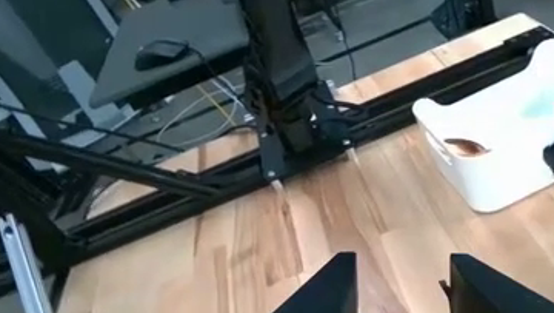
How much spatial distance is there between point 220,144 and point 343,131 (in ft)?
0.772

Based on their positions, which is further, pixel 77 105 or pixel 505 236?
pixel 77 105

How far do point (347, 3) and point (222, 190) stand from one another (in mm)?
3111

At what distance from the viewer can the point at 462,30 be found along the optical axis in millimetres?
2566

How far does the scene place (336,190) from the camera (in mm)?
618

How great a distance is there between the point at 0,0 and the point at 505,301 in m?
2.012

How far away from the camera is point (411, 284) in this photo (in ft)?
1.497

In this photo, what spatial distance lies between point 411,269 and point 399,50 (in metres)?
2.422

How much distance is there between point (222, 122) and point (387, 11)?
4.249 ft

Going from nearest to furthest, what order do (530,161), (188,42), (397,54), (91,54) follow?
(530,161) → (188,42) → (91,54) → (397,54)

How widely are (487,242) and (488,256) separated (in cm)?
1.8

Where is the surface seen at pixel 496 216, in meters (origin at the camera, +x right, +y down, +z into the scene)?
(0.221, 0.060, 0.475)

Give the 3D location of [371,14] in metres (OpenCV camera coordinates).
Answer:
(0.629, -0.930, 3.278)

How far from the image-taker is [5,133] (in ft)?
2.027

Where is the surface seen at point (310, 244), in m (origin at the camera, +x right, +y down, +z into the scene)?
(0.039, 0.099, 0.562)

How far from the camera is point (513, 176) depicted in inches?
17.93

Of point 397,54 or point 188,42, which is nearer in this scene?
point 188,42

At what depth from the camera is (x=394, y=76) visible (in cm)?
77.4

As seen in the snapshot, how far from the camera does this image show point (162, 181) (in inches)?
26.61

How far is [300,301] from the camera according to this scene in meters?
0.079

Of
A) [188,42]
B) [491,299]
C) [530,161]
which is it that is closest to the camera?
[491,299]

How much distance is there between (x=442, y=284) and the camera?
43.9 cm

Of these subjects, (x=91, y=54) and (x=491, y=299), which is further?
(x=91, y=54)
